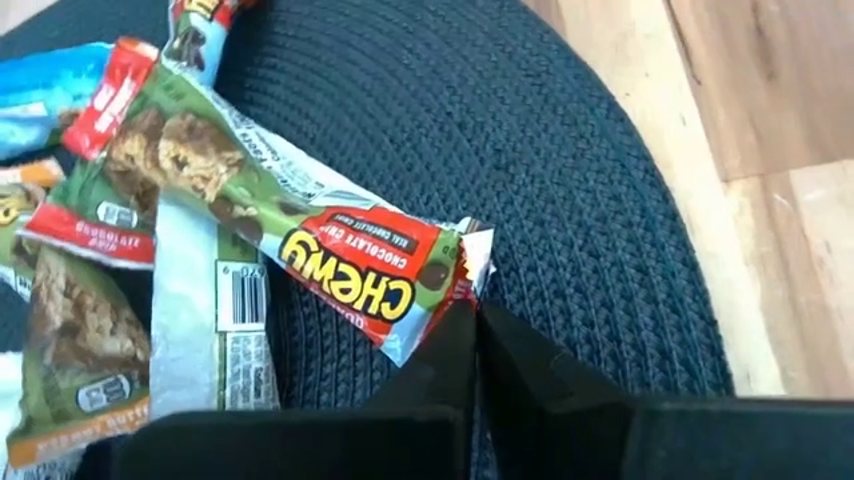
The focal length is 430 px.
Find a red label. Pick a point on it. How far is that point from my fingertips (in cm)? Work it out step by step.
Where the fingertips would meet: at (472, 315), depth ≈ 10.9 cm
Red label: at (90, 132), depth ≈ 13.6 cm
Ahead = object depth − fingertip depth = 13.6 − 10.9 = 2.7 cm
Right of the fingertips ≈ -11.9 cm
Down from the fingertips ≈ -5.3 cm
Straight-line distance = √(ahead² + right² + down²) = √(2.7² + (-11.9)² + (-5.3)²) = 13.3 cm
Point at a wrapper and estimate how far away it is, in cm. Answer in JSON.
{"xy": [48, 80], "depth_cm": 16.3}
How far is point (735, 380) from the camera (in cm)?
9.1
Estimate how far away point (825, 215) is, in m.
0.10
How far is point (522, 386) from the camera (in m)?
0.07
